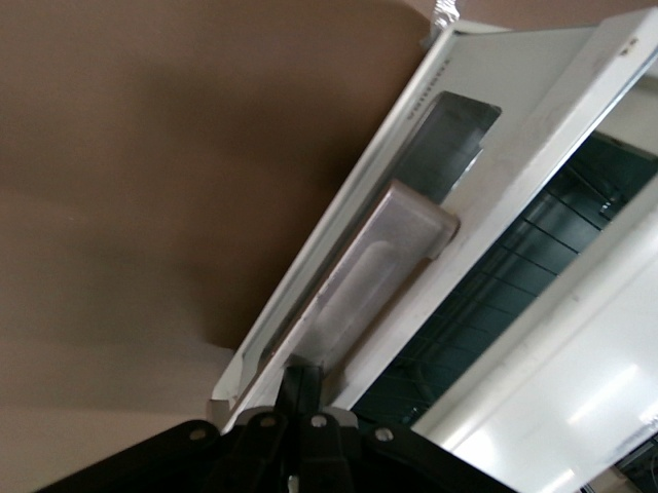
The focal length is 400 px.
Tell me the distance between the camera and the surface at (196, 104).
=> 250 millimetres
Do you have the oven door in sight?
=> yes
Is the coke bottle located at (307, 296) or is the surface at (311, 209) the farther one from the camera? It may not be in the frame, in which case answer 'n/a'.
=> n/a
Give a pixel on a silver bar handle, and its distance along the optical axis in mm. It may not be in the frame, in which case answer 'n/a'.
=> (380, 268), 154 millimetres
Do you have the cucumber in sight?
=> no
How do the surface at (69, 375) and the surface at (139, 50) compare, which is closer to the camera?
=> the surface at (139, 50)
